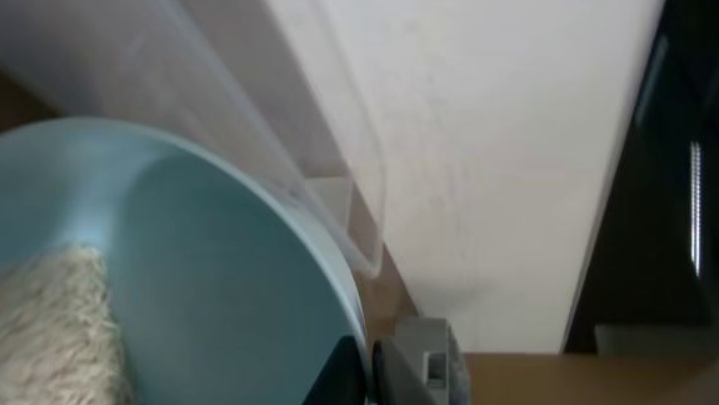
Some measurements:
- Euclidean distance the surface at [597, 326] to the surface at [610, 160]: 648 mm
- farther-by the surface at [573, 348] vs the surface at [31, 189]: 1015 mm
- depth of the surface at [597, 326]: 1000 mm
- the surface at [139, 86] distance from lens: 248 mm
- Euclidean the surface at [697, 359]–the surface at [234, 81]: 1337 mm
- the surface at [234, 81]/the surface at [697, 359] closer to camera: the surface at [234, 81]
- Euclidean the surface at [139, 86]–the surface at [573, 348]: 1245 mm
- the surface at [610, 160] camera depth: 538 mm
